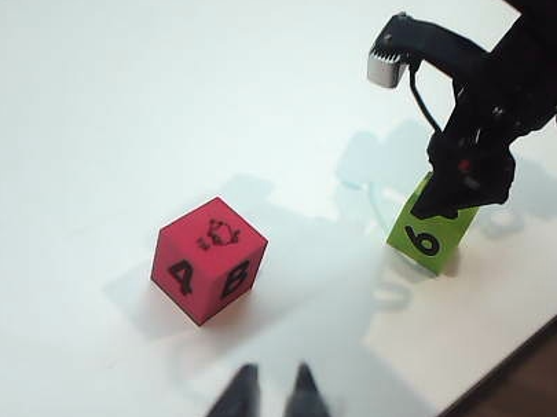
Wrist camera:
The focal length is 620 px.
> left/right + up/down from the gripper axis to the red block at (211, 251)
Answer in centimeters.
Left: 7 centimeters; down: 17 centimeters.
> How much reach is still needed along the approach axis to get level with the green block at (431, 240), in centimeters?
33 centimeters.
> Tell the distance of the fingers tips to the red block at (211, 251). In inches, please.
12 inches.
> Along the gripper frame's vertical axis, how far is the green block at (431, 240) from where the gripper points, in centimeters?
Down: 23 centimeters.
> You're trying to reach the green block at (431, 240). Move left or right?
Right.
